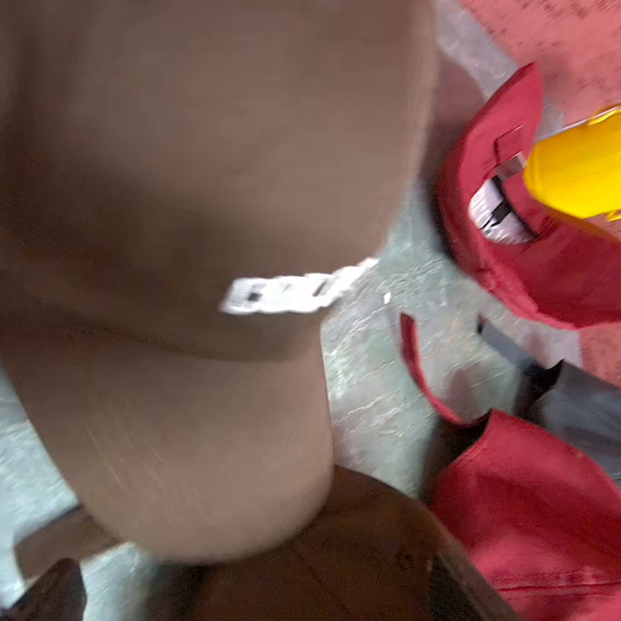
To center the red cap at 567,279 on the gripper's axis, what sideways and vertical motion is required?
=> right: 25.7 cm and down: 2.5 cm
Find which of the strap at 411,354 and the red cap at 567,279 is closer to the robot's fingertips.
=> the strap
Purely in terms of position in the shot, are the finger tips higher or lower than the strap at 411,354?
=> lower
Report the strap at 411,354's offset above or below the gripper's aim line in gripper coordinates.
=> down: 5.8 cm
